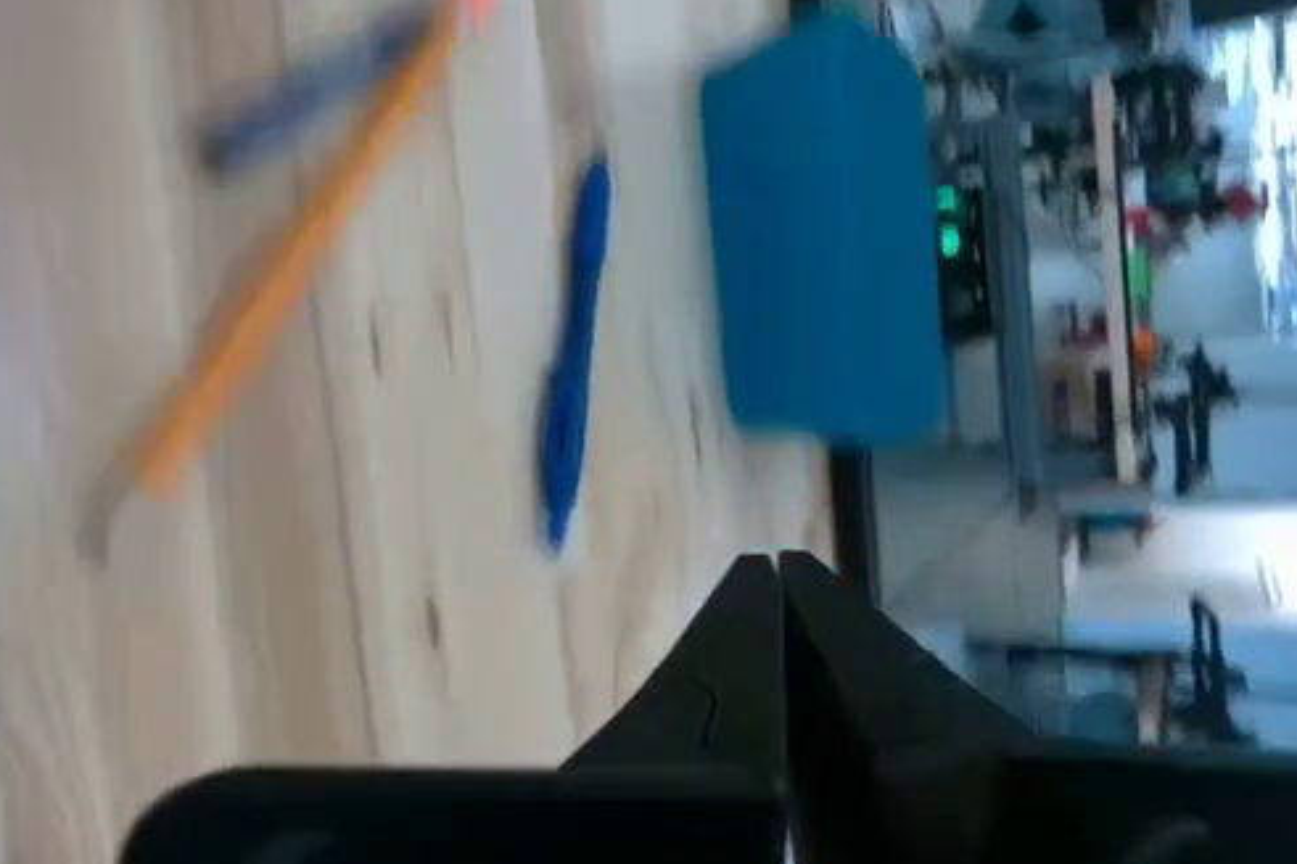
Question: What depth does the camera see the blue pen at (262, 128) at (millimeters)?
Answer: 194 millimetres

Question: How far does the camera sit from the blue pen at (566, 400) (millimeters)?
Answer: 281 millimetres

